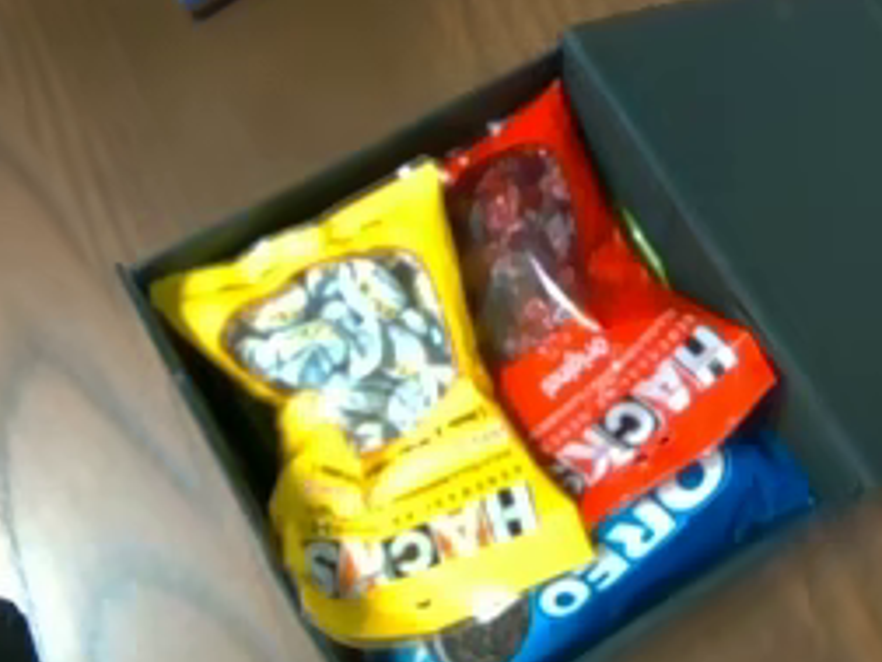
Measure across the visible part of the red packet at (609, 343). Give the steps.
True span ≈ 14.0 cm
Endpoints: (475, 149), (690, 460)
Span in pixels = sqrt((690 - 475)^2 + (460 - 149)^2) = 378 px
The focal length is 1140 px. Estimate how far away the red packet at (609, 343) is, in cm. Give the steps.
Distance from the camera = focal length * true span / span in pixels = 1140 * 14.0 / 378 = 42.2 cm
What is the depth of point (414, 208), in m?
0.413
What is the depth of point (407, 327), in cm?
40.9
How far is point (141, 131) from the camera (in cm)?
48.8
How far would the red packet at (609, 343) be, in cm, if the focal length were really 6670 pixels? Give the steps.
Distance from the camera = focal length * true span / span in pixels = 6670 * 14.0 / 378 = 247.0 cm
